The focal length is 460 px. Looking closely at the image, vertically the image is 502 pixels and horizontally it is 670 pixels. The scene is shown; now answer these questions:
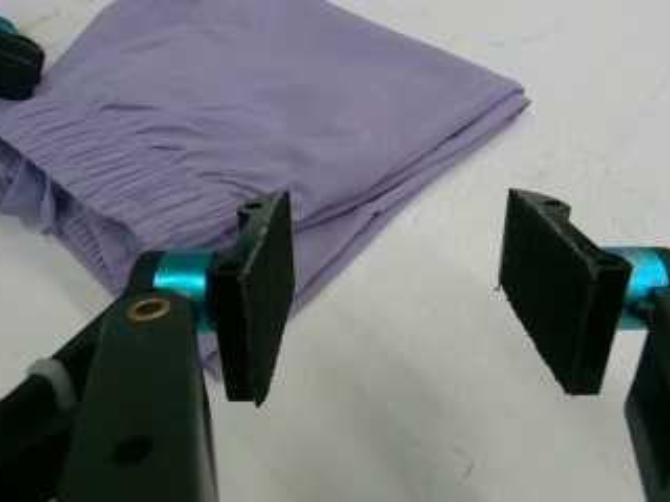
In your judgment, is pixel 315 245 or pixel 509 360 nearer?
pixel 509 360

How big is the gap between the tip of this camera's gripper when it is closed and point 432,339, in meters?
0.059

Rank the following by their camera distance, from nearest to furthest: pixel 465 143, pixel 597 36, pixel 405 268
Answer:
1. pixel 405 268
2. pixel 465 143
3. pixel 597 36

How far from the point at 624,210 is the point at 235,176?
0.163 m

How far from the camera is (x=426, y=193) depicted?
0.659 feet

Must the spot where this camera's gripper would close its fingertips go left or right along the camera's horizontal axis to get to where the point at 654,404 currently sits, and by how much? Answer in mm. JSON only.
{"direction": "right", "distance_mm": 35}

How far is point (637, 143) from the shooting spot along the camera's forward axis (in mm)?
206

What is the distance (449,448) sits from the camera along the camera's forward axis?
0.459 ft

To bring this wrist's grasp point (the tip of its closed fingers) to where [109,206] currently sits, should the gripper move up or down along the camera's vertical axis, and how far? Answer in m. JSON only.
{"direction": "up", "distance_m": 0.023}

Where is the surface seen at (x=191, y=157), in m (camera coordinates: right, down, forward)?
(-0.059, -0.039, 0.193)

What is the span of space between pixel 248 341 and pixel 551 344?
2.25 inches

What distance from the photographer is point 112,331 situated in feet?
0.228

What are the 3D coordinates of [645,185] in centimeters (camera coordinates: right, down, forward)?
(13.7, -2.9, 19.2)

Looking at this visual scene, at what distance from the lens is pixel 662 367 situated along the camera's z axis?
0.067 meters

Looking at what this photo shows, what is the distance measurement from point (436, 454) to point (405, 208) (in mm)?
100

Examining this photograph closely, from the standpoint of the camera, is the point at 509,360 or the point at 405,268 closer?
the point at 509,360

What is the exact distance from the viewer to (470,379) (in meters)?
0.152

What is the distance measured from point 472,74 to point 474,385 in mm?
151

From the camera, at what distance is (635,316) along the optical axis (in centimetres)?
7.8

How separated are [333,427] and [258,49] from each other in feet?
0.688

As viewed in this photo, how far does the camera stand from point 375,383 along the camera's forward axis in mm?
155

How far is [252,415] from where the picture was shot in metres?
0.153

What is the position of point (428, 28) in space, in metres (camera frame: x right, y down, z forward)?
(0.058, -0.138, 0.277)

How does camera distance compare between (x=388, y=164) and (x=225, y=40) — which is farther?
(x=225, y=40)

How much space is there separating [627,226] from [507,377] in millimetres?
87

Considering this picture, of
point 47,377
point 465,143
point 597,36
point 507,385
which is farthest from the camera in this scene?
point 597,36

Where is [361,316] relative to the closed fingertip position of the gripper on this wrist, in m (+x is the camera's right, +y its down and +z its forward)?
(-0.006, 0.018, 0.058)
